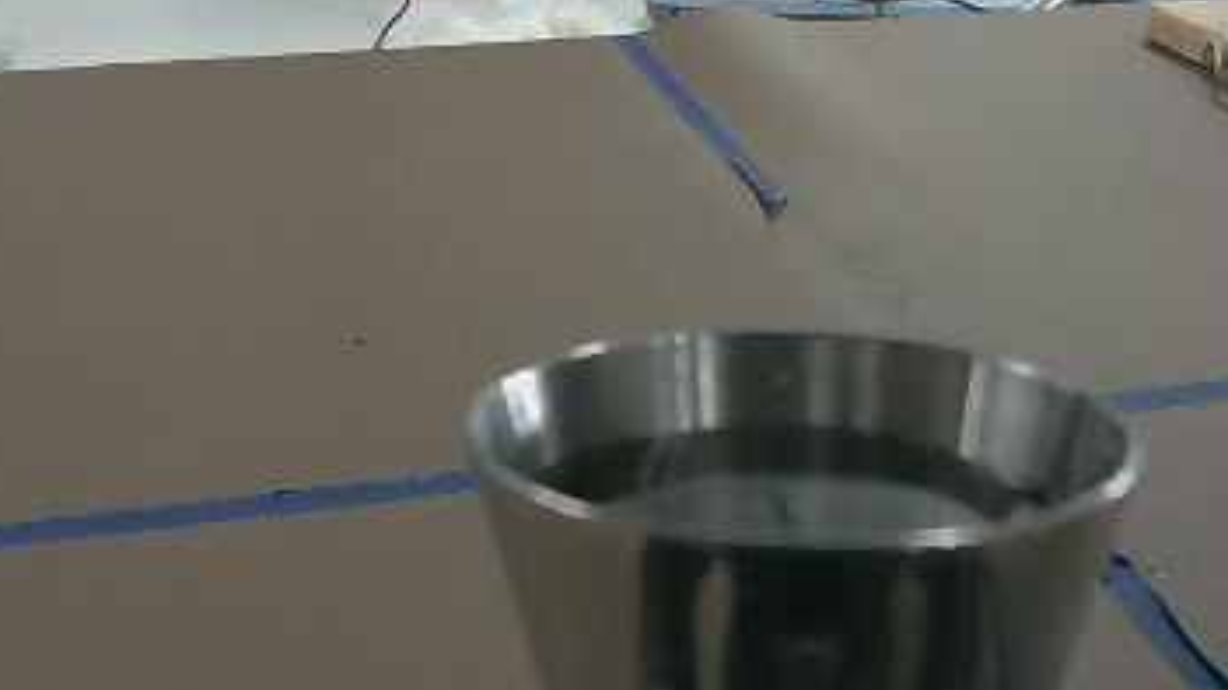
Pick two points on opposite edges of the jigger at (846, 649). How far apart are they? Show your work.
Actual size ≈ 5.3 cm
Opposite edges: (530, 649), (1072, 649)
Apparent size = 1072 − 530 = 542 px
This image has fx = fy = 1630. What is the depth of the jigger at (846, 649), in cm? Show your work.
Distance from the camera = focal length × actual size ÷ apparent size = 1630 × 5.3 ÷ 542 = 15.9 cm
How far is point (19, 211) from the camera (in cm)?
54.6
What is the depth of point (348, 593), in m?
0.332
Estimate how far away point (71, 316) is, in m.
0.465
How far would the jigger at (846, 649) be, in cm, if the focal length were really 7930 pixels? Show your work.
Distance from the camera = focal length × actual size ÷ apparent size = 7930 × 5.3 ÷ 542 = 77.5 cm
